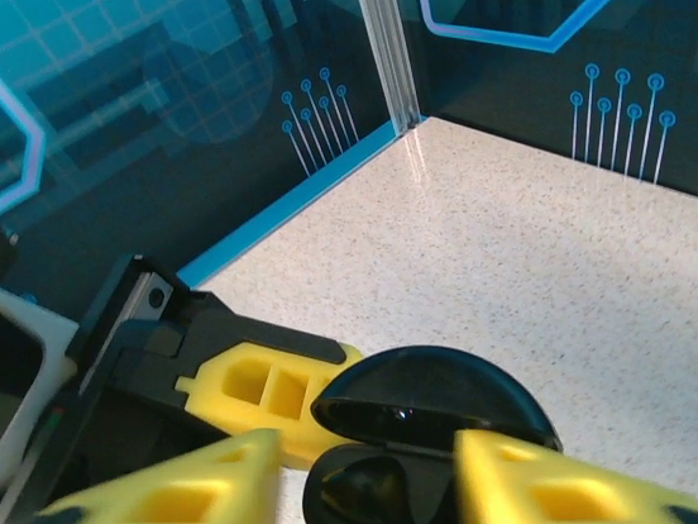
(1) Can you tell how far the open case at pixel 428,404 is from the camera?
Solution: ~8.9 cm.
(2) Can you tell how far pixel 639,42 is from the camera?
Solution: ~50.7 cm.
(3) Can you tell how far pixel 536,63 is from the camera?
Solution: ~62.2 cm.
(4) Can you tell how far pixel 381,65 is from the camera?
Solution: ~81.0 cm.
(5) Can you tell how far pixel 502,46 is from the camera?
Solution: ~64.7 cm.
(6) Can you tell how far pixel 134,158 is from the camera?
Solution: ~65.2 cm.
